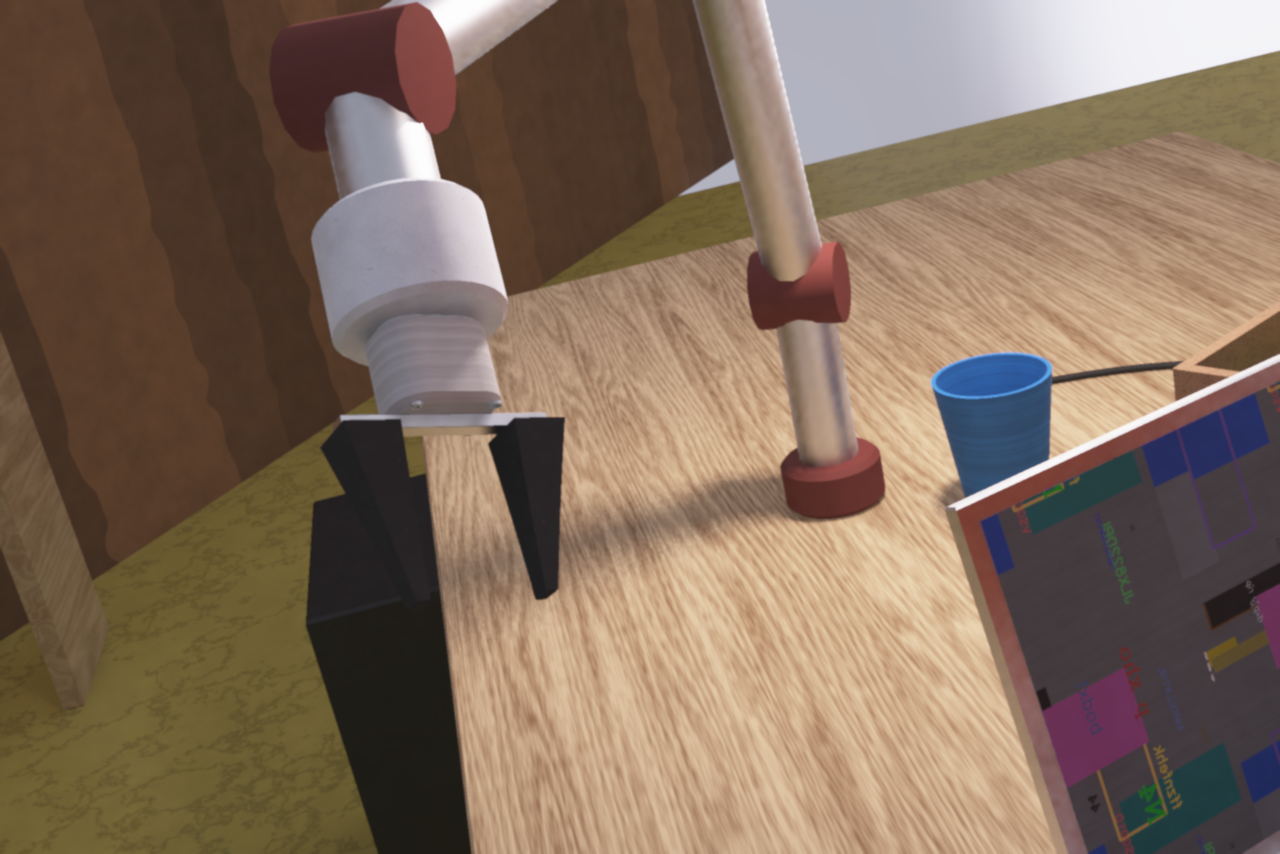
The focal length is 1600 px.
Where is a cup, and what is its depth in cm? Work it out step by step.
Location: (995, 422)
Edge pixels: (946, 434), (1050, 403)
Size in the image = sqrt((1050 - 946)^2 + (434 - 403)^2) = 109 px
Actual size: about 7.0 cm
Distance from the camera = focal length * actual size / size in the image = 1600 * 7.0 / 109 = 102.8 cm
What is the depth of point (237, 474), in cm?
372.5
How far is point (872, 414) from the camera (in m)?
1.28
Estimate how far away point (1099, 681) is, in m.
0.66
